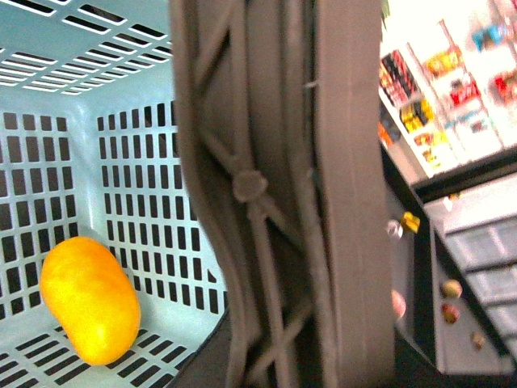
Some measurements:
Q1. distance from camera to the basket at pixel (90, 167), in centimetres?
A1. The depth is 31.6 centimetres.

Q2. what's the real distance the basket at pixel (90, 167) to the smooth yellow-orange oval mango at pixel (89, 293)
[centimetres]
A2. Somewhere around 12.5 centimetres.

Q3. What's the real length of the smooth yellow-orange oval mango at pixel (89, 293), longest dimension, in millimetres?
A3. Roughly 106 millimetres.

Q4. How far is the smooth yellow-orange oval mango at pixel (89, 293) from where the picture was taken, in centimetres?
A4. About 25.6 centimetres.

